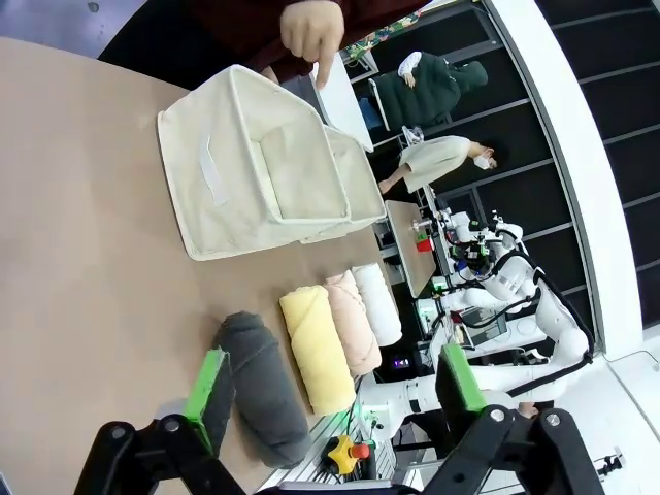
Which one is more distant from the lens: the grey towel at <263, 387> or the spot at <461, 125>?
spot at <461, 125>
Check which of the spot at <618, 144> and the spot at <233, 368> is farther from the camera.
spot at <618, 144>
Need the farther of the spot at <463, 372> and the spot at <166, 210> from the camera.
spot at <166, 210>
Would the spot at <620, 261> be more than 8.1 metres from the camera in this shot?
nope
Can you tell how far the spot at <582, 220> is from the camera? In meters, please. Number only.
3.57
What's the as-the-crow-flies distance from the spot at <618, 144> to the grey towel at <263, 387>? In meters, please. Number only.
4.83
